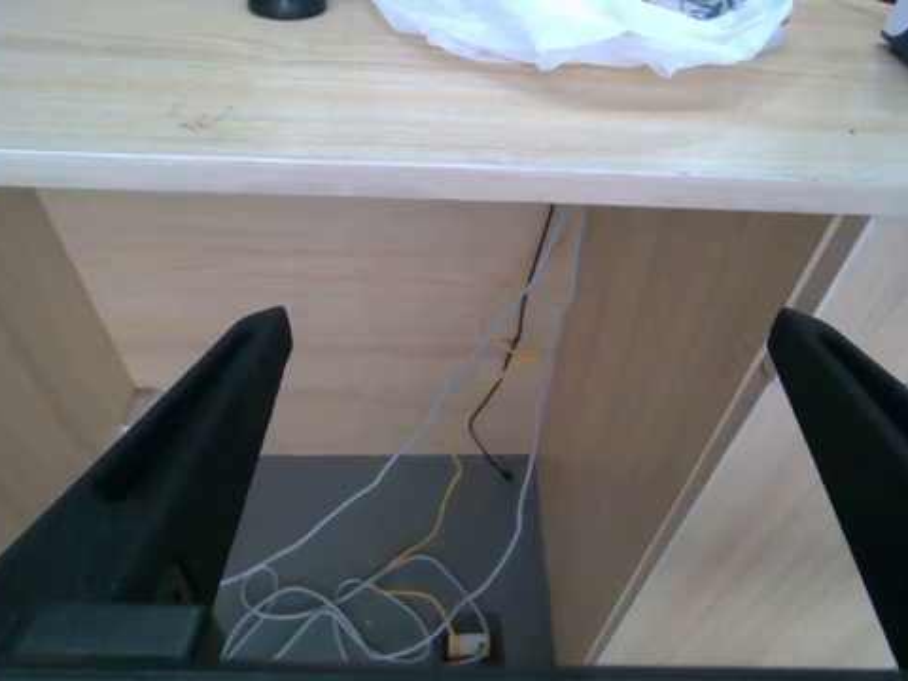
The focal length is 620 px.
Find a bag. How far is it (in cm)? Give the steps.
Position in the image: (585, 29)
Opposite edges: (426, 37), (776, 37)
Span in pixels = 776 − 426 = 350 px
Real span ≈ 20.9 cm
Distance from the camera = focal length × real span ÷ span in pixels = 620 × 20.9 ÷ 350 = 37.0 cm
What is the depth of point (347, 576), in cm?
113.3
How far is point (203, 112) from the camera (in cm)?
32.9
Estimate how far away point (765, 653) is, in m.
0.832
